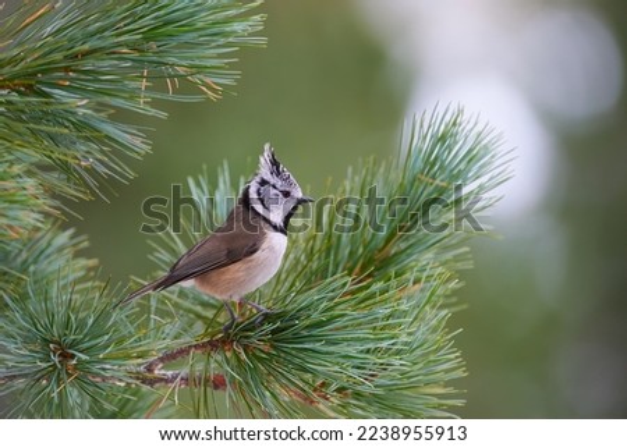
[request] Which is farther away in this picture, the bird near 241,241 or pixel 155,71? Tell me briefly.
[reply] Of the two, the bird near 241,241 and pixel 155,71, the farther is the bird near 241,241.
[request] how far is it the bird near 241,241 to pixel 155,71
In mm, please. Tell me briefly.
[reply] A straight line from the bird near 241,241 to pixel 155,71 would be 182 millimeters long.
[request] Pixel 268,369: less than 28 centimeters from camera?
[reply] no
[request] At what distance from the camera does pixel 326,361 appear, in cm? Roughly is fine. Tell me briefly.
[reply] The camera is separated from pixel 326,361 by 63 centimeters.
